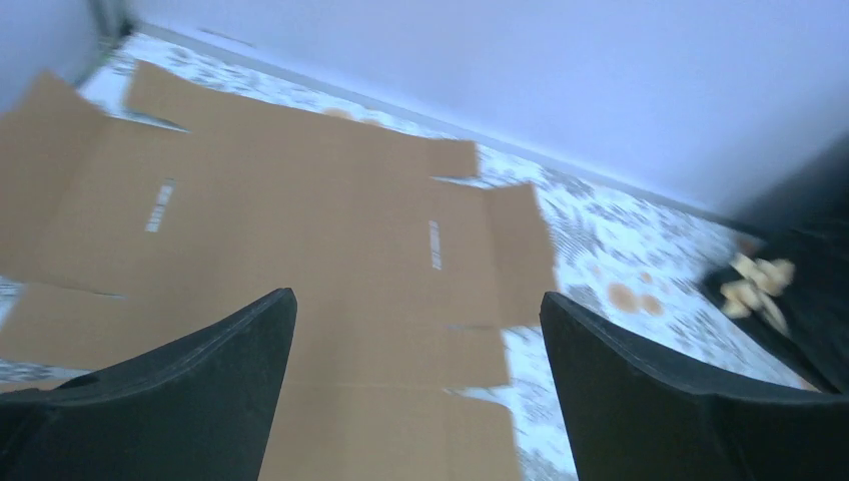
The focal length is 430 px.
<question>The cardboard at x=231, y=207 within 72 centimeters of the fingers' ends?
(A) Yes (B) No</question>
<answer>(A) Yes</answer>
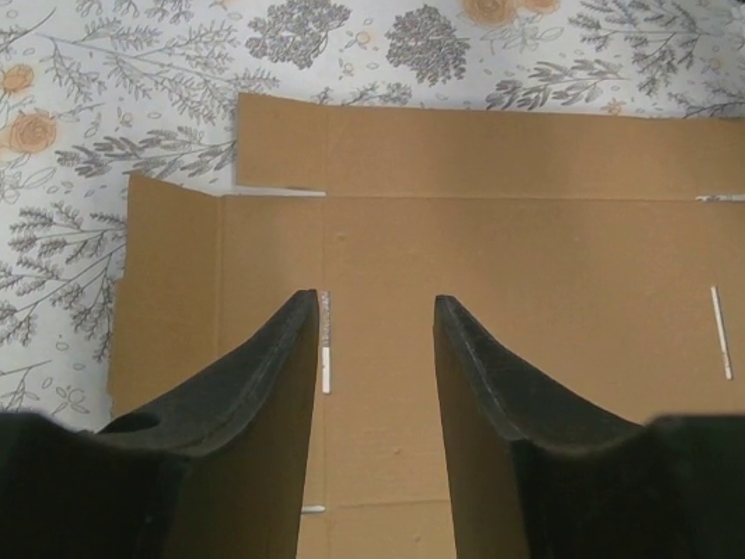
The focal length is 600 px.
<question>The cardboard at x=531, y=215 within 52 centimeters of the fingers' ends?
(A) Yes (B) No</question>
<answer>(A) Yes</answer>
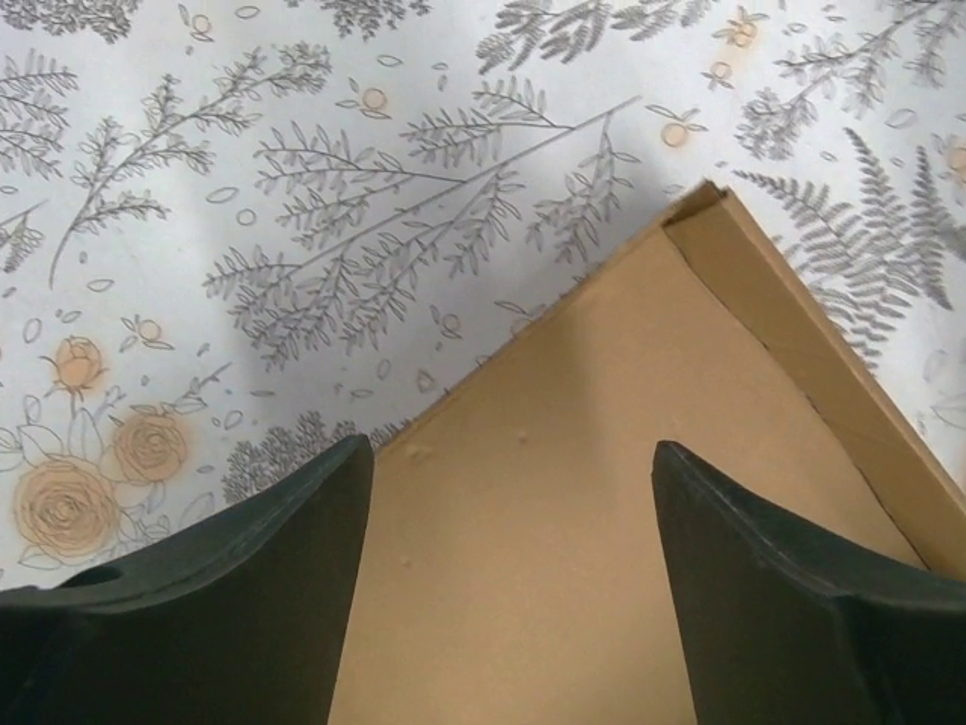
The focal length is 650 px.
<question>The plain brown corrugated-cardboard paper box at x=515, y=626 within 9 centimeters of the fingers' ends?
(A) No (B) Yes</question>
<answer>(A) No</answer>
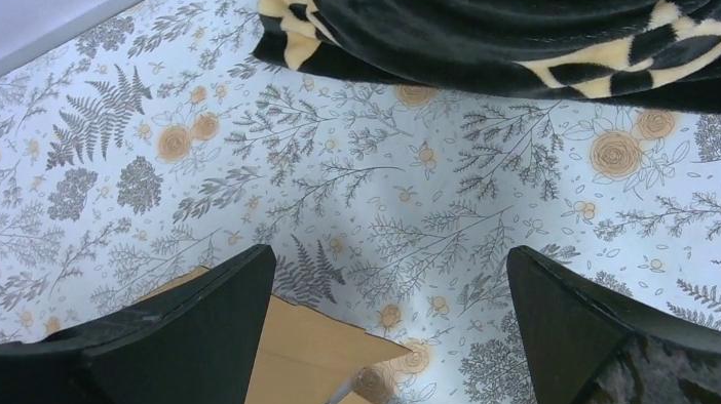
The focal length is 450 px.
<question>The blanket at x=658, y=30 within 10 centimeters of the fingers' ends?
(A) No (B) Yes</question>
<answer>(A) No</answer>
